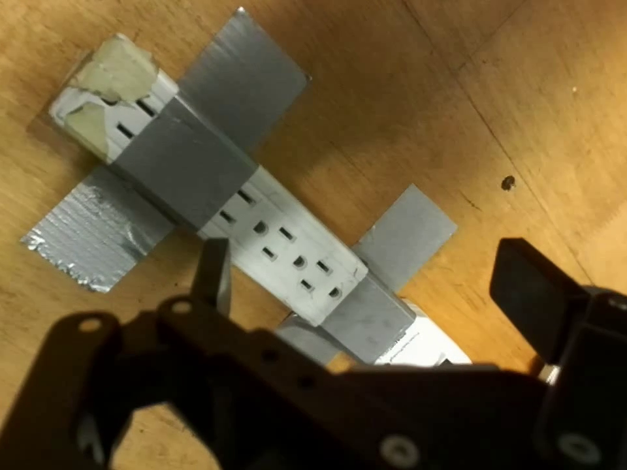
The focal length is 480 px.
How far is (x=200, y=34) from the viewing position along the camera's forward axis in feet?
0.73

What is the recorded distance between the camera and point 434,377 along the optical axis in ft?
0.31

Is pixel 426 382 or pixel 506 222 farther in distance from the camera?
pixel 506 222

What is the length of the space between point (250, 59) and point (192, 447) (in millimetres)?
227

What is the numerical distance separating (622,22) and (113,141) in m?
0.30

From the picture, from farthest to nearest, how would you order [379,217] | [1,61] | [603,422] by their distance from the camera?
[379,217] → [1,61] → [603,422]

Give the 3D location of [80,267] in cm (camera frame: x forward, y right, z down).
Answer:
(23.1, -11.6, 1.6)

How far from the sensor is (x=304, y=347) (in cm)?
29.1

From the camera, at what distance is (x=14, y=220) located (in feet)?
0.70

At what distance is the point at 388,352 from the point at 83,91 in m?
0.20

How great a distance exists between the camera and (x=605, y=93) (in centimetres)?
31.4

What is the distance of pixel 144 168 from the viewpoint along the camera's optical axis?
8.01 inches

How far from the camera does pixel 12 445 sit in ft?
0.23

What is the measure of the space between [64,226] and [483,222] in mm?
246

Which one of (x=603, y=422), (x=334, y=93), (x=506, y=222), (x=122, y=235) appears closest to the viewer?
(x=603, y=422)

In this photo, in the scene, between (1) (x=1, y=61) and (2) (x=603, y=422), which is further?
(1) (x=1, y=61)

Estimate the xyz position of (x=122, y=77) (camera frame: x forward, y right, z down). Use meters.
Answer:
(0.191, -0.078, -0.064)

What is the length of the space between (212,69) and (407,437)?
0.667 ft

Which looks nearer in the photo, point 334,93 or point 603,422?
point 603,422

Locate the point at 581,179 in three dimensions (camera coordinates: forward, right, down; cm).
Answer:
(33.0, 17.7, -3.7)

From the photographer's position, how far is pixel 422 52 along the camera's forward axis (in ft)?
0.87

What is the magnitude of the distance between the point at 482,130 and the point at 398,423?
0.26m

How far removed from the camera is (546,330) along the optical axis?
0.14 m
